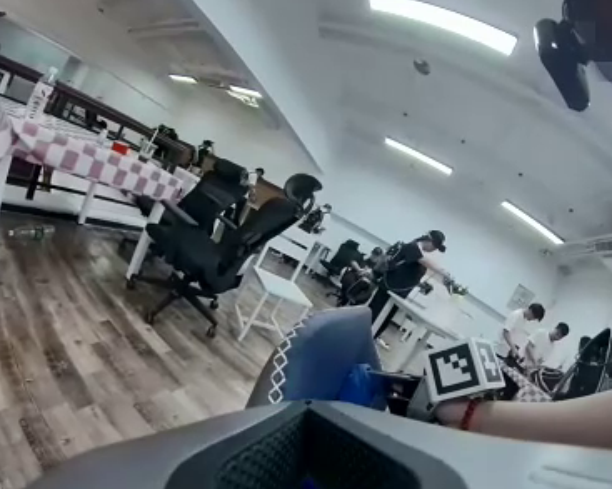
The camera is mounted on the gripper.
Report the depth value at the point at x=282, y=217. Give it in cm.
139
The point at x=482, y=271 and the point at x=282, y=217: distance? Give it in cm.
490
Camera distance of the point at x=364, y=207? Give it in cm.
534
